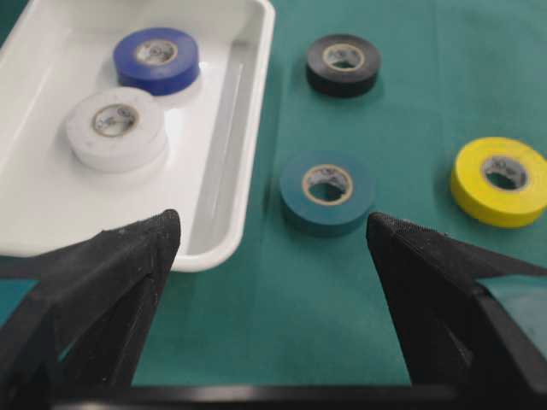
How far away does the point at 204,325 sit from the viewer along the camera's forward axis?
1.185 feet

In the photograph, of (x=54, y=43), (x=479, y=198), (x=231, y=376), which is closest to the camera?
(x=231, y=376)

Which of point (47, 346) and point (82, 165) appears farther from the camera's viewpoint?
point (82, 165)

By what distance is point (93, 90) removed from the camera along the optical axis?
0.492 m

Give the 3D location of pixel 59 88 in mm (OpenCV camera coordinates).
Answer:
(-193, -100, 493)

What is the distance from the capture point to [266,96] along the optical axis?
0.492 meters

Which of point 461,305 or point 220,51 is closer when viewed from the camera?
point 461,305

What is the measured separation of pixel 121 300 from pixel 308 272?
0.260m

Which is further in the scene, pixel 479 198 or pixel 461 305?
pixel 479 198

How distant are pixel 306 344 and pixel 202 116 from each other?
221 mm

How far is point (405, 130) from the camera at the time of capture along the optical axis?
471 mm

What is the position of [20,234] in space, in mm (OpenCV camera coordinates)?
(-185, 27, 400)

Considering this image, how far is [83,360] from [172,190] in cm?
30.5

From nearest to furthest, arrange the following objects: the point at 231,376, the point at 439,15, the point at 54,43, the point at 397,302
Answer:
the point at 397,302
the point at 231,376
the point at 54,43
the point at 439,15

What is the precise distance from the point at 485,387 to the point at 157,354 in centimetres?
28.5

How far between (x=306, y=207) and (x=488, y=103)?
0.215 meters

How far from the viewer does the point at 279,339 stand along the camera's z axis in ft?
1.169

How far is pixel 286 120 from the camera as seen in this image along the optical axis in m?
0.475

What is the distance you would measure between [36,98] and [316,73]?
25.1cm

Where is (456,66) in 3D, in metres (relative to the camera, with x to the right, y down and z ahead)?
(0.177, -0.126, 0.523)

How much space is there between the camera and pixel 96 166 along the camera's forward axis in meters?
0.430

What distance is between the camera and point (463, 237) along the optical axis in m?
0.406

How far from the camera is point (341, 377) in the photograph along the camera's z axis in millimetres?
342
